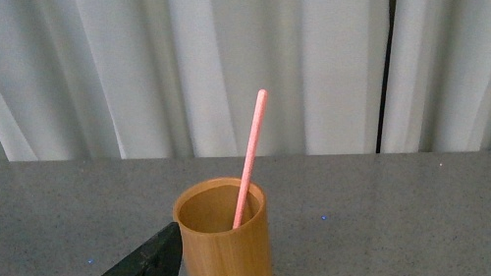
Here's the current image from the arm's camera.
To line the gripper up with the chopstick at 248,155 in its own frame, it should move 59 mm left and 118 mm down.
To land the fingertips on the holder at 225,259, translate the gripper 73 mm left, 172 mm down and 156 mm forward.
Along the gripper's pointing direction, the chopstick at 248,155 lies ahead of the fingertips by 231 mm.
